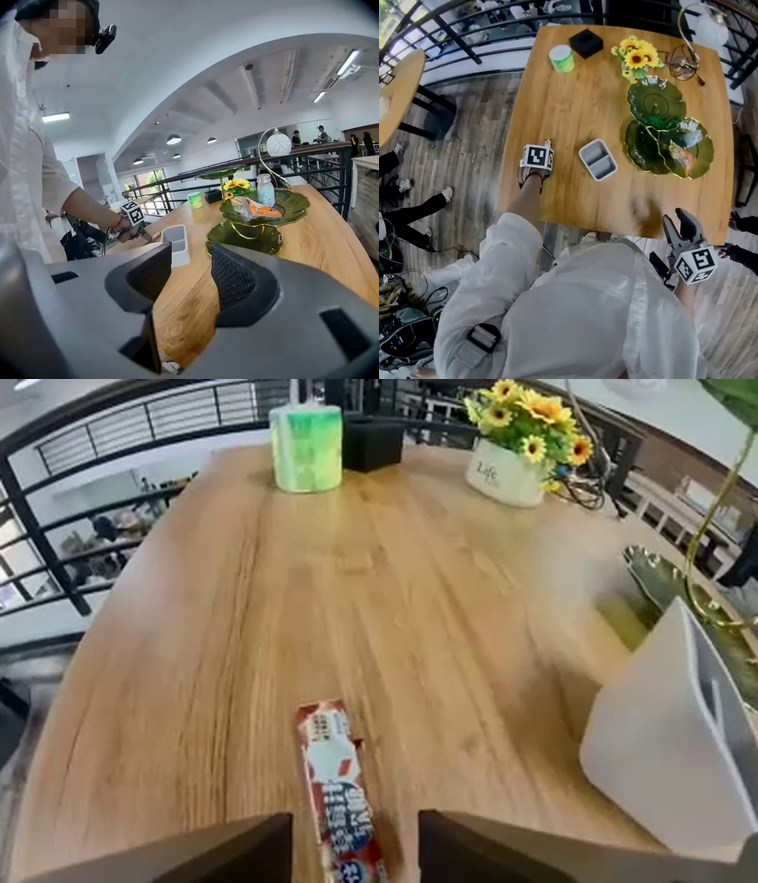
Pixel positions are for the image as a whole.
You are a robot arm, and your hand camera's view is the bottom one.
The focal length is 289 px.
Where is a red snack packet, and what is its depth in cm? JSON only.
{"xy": [346, 811], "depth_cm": 12.4}
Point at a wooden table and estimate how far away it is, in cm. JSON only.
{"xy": [497, 631], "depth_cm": 20.8}
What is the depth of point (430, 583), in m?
0.24
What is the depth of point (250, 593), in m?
0.22
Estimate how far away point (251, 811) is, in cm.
13.1
